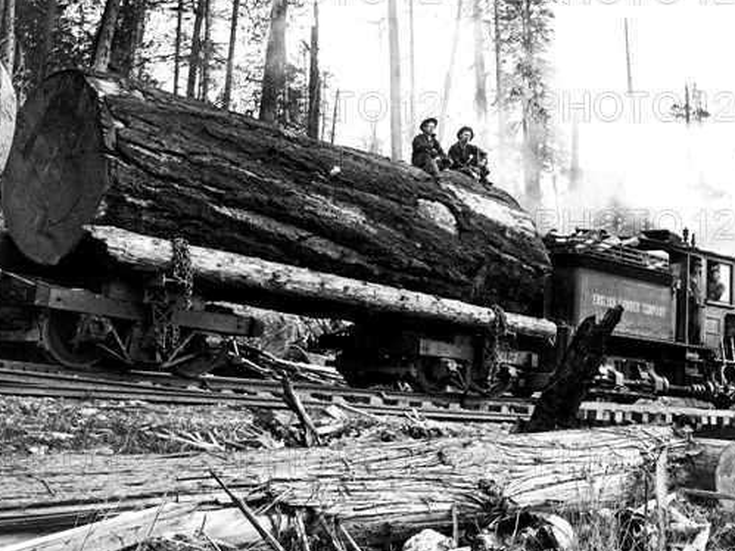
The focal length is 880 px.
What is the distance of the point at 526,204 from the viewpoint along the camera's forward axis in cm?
2882

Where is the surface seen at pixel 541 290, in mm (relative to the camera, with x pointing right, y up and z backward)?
(2425, -215, -12214)

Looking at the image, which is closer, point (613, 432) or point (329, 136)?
point (613, 432)

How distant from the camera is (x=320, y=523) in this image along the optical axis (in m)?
3.62

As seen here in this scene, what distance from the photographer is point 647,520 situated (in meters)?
4.88

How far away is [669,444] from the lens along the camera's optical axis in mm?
5358

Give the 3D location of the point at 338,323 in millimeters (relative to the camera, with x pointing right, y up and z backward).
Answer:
(-559, -909, -16719)

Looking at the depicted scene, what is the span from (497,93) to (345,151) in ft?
67.2

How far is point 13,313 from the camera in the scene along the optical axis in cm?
872

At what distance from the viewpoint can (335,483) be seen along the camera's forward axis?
3.84m

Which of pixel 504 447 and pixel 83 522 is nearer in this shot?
pixel 83 522

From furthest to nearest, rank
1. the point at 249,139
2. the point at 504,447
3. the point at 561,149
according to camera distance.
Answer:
1. the point at 561,149
2. the point at 249,139
3. the point at 504,447

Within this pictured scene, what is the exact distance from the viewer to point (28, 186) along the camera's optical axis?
9185 millimetres

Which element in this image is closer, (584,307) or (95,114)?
(95,114)

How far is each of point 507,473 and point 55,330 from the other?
5.39 meters

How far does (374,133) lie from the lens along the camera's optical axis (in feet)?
188

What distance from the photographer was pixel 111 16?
14.9 m

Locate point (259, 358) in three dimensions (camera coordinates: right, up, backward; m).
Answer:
(-1.53, -1.18, -12.53)

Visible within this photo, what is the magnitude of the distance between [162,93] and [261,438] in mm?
4692

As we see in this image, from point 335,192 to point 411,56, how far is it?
21.3 meters

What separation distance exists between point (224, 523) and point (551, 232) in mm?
10698

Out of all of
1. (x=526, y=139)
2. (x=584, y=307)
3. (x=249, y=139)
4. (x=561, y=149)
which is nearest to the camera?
(x=249, y=139)

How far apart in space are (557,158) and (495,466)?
119ft
